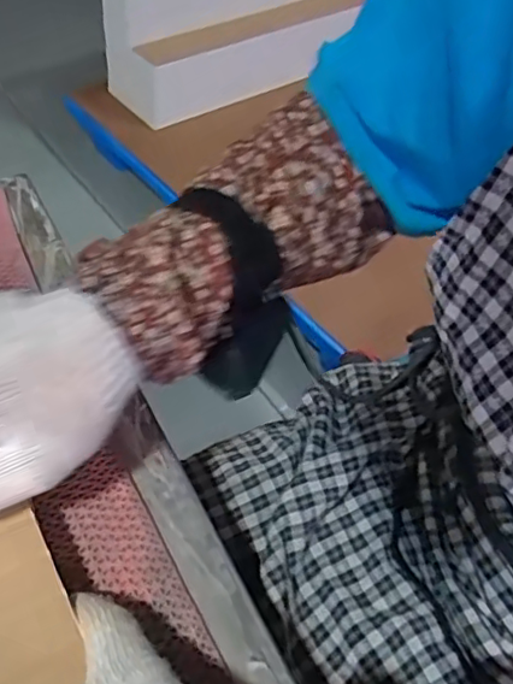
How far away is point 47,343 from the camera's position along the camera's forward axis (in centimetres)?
28.6

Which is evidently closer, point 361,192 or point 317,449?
point 361,192

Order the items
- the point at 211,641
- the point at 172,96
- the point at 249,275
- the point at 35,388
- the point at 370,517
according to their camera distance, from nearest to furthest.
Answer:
the point at 35,388 < the point at 211,641 < the point at 249,275 < the point at 370,517 < the point at 172,96

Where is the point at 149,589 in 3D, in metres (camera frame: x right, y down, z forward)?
(-0.051, 0.117, 0.324)

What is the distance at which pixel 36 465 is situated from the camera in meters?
0.285

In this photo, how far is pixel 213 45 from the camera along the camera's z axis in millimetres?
1475

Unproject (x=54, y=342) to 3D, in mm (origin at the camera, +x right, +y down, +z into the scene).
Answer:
(-88, 0, 288)

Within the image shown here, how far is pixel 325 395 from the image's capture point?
19.45 inches

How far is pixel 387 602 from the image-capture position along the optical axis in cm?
39.7

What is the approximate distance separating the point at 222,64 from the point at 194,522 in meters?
1.360

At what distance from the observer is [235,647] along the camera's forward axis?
12.44 inches

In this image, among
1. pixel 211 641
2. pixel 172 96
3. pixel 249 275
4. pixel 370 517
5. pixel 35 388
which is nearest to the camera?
pixel 35 388

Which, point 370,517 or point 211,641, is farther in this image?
point 370,517

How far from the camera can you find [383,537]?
1.377 feet

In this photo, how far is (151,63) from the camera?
1.416 meters

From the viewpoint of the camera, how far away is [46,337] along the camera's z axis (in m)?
0.288

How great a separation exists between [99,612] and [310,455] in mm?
193

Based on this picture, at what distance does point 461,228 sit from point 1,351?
0.678 ft

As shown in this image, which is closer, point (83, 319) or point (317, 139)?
point (83, 319)

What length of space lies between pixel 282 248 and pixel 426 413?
154 mm

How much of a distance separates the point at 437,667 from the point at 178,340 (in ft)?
0.725

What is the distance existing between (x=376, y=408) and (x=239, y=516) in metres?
0.124

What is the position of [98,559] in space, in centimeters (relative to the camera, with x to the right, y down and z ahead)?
(-7.8, 10.6, 33.2)
